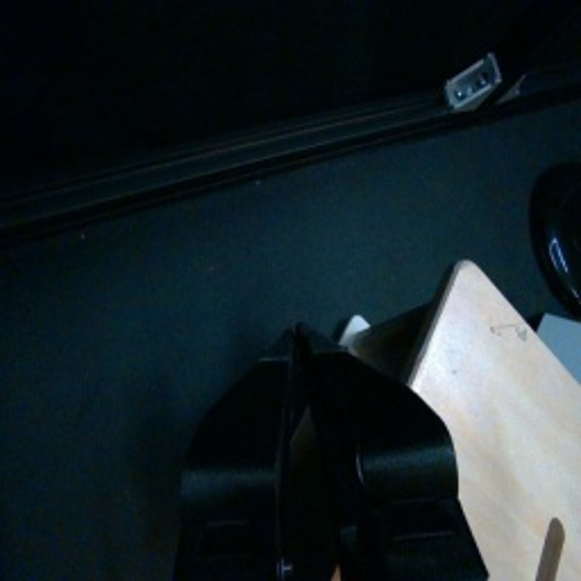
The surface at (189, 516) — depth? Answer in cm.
roughly 6.9 cm
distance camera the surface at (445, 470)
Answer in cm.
roughly 7.2 cm
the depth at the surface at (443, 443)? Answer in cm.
roughly 7.3 cm
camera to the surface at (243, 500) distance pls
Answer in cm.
roughly 7.0 cm
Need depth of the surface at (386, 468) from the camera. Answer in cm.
roughly 7.1 cm
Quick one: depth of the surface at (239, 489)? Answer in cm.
roughly 7.0 cm
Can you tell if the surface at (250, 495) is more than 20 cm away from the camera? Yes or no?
no
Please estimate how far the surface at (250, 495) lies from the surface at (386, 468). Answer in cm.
roughly 2.7 cm
